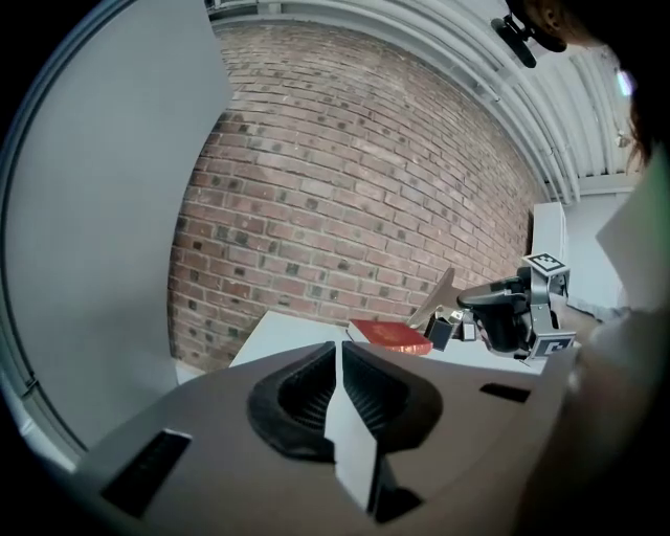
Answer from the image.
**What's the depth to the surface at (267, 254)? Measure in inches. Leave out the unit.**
20.1

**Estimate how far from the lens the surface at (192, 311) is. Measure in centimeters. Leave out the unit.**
47.4

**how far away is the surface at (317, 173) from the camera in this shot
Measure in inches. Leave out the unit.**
19.9

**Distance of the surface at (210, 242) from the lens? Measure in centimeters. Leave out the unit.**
46.7

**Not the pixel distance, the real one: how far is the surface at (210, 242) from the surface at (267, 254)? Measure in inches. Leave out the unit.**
8.4

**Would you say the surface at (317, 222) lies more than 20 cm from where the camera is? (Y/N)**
Y

